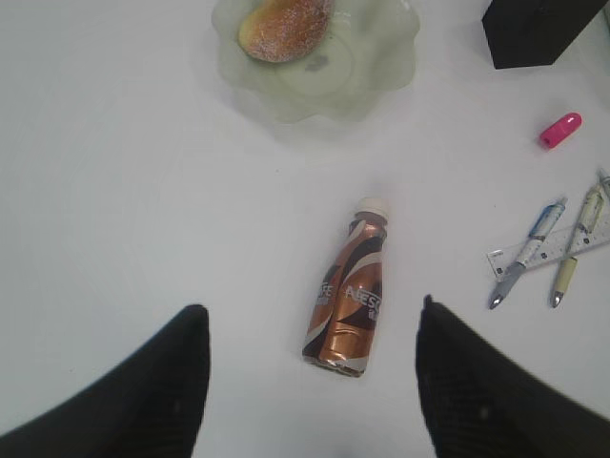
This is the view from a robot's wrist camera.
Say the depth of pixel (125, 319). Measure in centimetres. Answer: 44.5 cm
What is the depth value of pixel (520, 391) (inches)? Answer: 3.1 in
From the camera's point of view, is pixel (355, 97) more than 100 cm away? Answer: no
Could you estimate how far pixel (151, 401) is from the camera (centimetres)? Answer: 8.0 cm
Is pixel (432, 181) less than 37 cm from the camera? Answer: no
